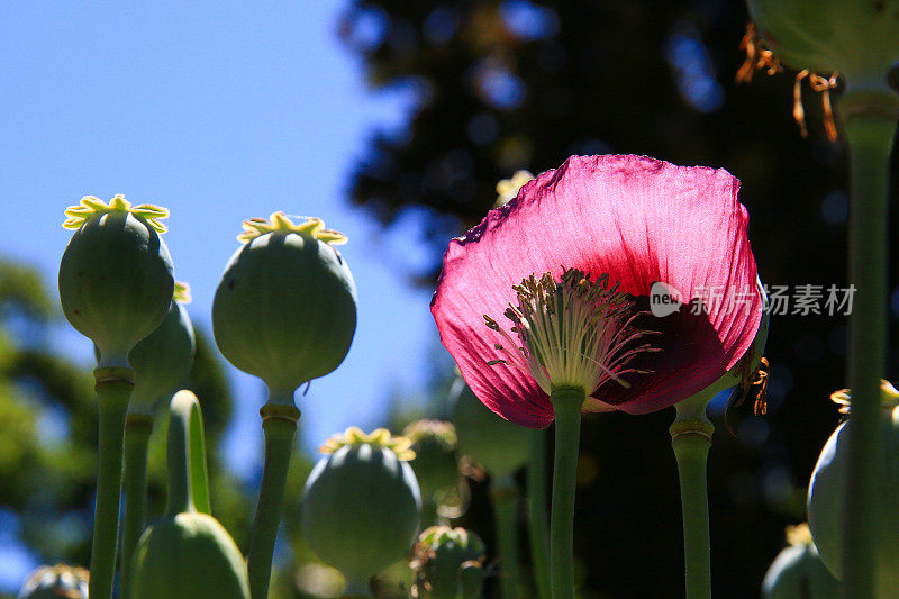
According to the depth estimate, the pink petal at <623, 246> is 0.512 m from the camera.
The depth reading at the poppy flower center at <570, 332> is 0.499 m.
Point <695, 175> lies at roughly 0.494 m from the camera.
